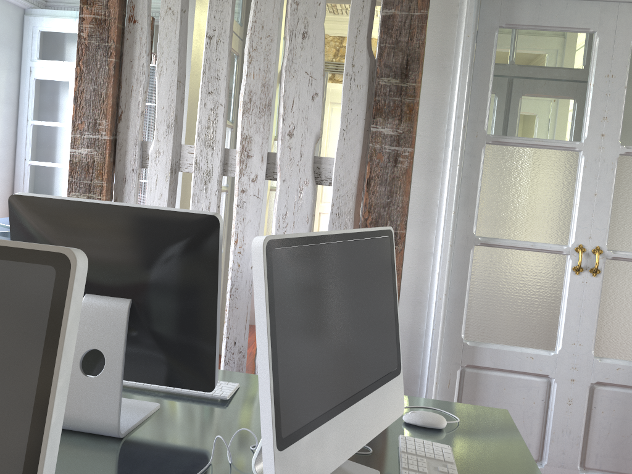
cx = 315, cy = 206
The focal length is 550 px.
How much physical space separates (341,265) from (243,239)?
1.35 metres

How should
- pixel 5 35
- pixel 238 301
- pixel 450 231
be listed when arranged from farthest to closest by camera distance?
pixel 5 35 > pixel 238 301 > pixel 450 231

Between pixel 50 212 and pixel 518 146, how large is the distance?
1.72 meters

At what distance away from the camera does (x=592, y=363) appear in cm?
217

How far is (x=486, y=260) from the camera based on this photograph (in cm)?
222

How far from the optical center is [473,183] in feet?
7.20

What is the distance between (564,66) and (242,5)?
2251 millimetres

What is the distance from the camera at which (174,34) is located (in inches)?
91.4

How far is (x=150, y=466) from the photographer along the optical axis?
1047 millimetres

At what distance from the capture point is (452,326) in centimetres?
223

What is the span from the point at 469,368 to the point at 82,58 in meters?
2.08

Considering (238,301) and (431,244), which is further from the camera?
(238,301)

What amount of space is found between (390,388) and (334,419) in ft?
0.78

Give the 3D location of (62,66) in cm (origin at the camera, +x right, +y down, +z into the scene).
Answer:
(-267, -147, 575)

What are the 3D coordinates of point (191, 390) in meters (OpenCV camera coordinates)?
(-0.31, 0.46, 1.38)

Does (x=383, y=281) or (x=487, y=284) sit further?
(x=487, y=284)

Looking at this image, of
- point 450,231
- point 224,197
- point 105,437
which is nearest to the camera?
point 105,437

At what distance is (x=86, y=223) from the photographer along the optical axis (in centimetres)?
118

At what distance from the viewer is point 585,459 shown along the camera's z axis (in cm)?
220

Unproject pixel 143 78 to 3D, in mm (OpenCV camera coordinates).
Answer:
(-740, -551, 2345)

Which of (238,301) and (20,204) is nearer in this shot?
(20,204)

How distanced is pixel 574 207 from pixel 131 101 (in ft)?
6.19

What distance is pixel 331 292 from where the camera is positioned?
0.99 metres
